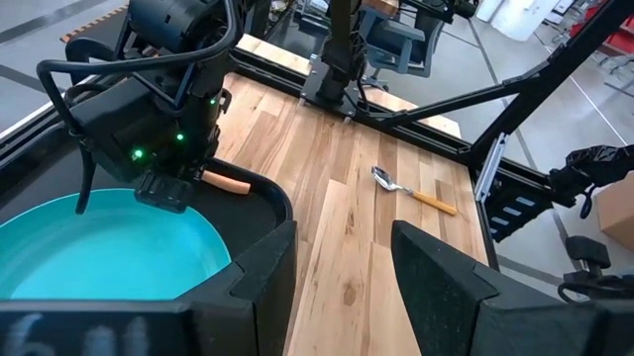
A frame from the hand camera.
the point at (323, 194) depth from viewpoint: 55.2 centimeters.
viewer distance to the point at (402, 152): 71.2 centimeters.
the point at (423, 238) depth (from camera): 9.0 centimeters.
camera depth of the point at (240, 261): 7.4 centimeters.
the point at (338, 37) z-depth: 56.8 centimeters.
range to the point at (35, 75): 158.7 centimeters.
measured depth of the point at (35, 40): 174.9 centimeters.
